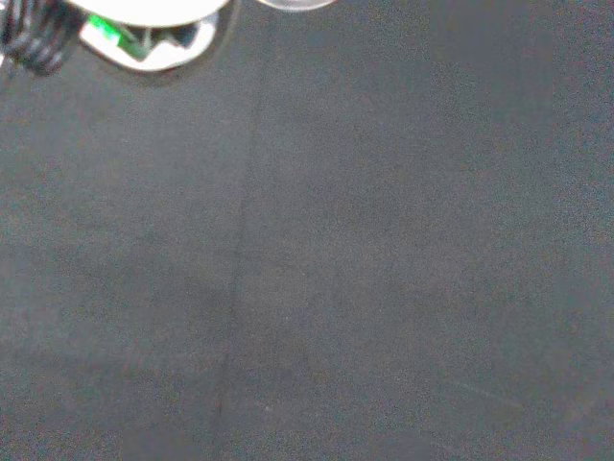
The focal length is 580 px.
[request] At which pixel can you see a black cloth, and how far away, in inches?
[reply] (x=365, y=270), 13.2 inches
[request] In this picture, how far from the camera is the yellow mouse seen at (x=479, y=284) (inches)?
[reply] There isn't a yellow mouse in this view.
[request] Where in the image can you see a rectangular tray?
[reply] I can't tell, because I don't see any rectangular tray.
